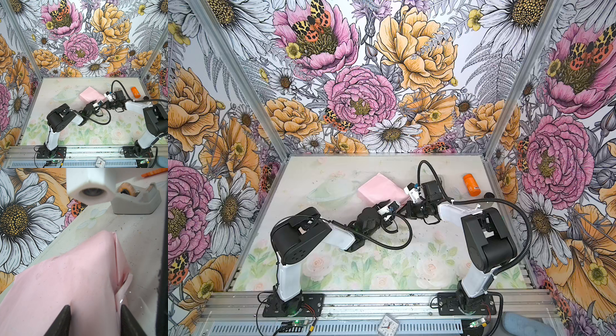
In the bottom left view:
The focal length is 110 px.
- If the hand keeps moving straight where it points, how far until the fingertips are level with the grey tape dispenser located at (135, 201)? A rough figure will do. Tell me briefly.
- 21 cm or so.
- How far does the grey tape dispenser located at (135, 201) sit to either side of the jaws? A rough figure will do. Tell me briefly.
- Maybe 10 cm to the right.
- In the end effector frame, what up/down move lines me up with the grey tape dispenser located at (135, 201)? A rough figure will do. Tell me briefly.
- A correction of 7 cm up.
